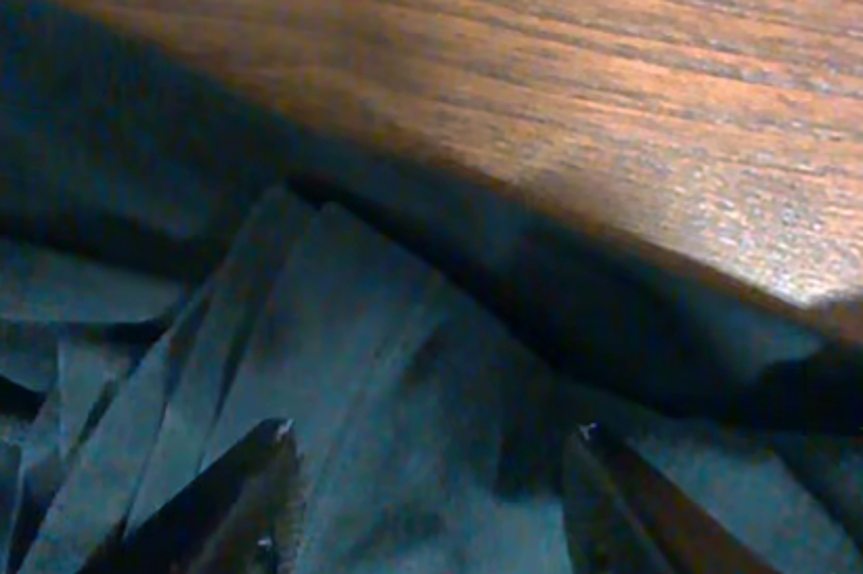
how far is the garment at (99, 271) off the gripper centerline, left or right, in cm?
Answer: Roughly 6.1 cm to the left for the garment at (99, 271).
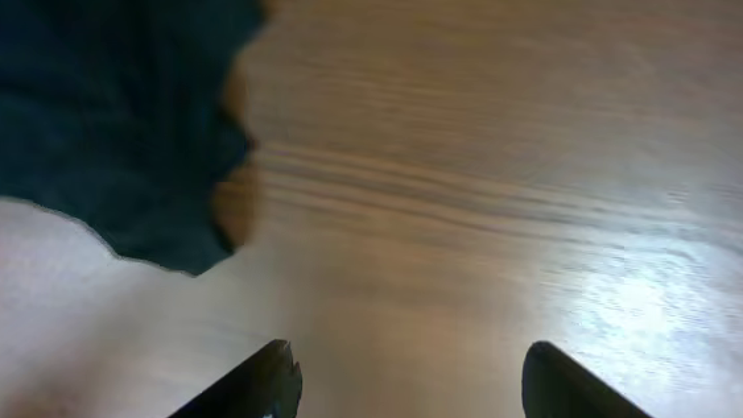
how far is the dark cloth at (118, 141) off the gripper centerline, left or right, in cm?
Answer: Roughly 16.7 cm to the left for the dark cloth at (118, 141).
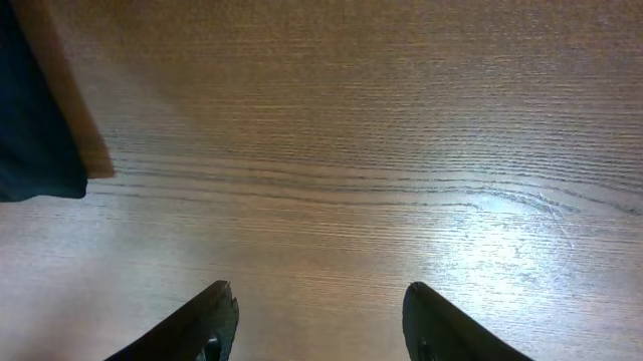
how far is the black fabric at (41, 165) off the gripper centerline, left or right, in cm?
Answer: Roughly 19.9 cm to the left for the black fabric at (41, 165).
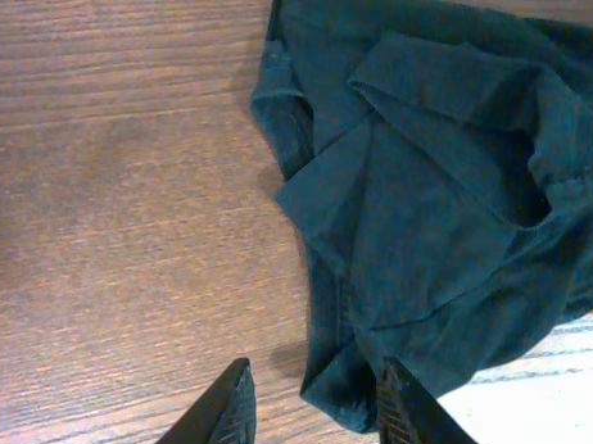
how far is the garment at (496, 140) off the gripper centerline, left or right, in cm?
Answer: Roughly 8.5 cm to the right for the garment at (496, 140).
